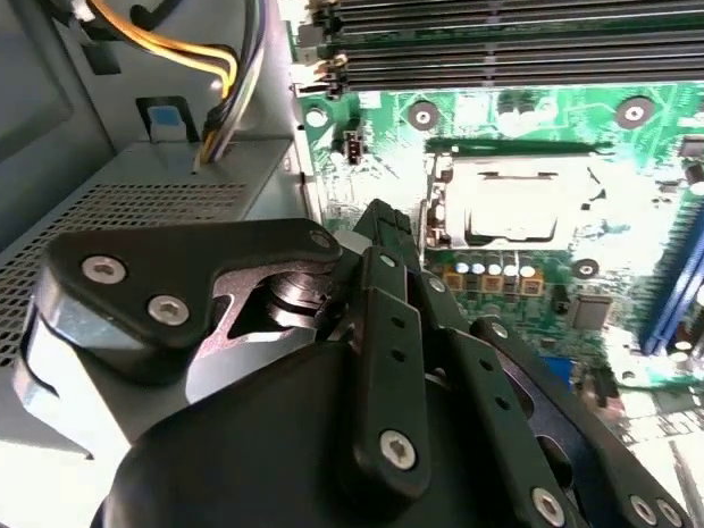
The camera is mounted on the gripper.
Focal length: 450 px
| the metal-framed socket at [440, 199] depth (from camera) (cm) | 19.6 |
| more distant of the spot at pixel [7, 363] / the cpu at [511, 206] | cpu at [511, 206] |
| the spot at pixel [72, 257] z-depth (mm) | 73 |
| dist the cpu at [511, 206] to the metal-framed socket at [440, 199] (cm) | 3.0 |
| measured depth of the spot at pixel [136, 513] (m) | 0.050 |
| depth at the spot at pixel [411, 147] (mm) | 187 |
